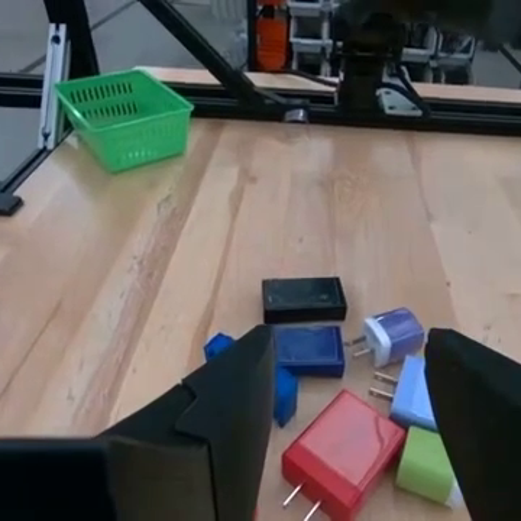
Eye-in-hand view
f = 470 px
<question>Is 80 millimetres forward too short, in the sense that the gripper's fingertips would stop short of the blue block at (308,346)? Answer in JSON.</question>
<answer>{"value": true}</answer>
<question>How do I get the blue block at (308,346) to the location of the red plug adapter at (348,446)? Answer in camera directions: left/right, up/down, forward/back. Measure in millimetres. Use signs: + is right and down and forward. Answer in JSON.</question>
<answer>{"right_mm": 20, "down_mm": 42, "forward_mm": -65}</answer>
